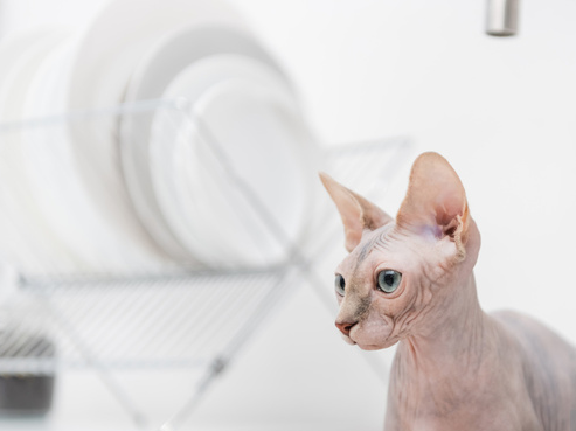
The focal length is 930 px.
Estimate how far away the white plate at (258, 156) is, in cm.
114.2
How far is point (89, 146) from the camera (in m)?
1.133
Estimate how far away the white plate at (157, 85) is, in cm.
112.7
